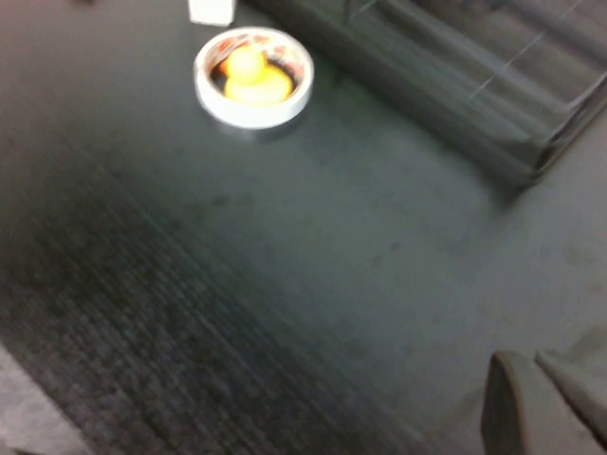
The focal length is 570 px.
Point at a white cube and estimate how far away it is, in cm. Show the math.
Location: (213, 13)
Edges: (190, 13), (233, 13)
Size in pixels = 233 - 190 = 43 px
Actual size ≈ 3.7 cm
Distance = focal length · actual size / size in pixels = 570 · 3.7 / 43 = 49.0 cm
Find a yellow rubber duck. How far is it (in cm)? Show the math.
Location: (256, 82)
Edges: (257, 104), (259, 51)
Size in pixels = √((259 - 257)² + (104 - 51)²) = 53 px
Actual size ≈ 4.2 cm
Distance = focal length · actual size / size in pixels = 570 · 4.2 / 53 = 45.2 cm
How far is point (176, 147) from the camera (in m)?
0.435
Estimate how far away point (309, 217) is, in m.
0.418
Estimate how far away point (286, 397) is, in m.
0.353
